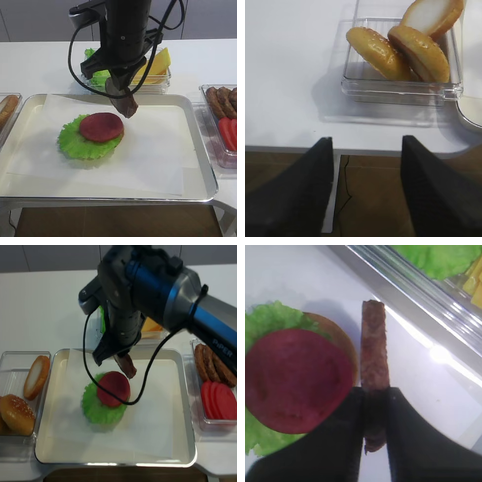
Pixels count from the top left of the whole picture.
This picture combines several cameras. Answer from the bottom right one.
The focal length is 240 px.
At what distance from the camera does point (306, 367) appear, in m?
0.192 m
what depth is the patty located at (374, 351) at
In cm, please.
12.6 cm
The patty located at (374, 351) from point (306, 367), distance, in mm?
83 mm
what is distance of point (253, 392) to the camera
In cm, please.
18.9 cm
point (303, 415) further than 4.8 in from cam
yes
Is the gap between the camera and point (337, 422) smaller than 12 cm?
yes
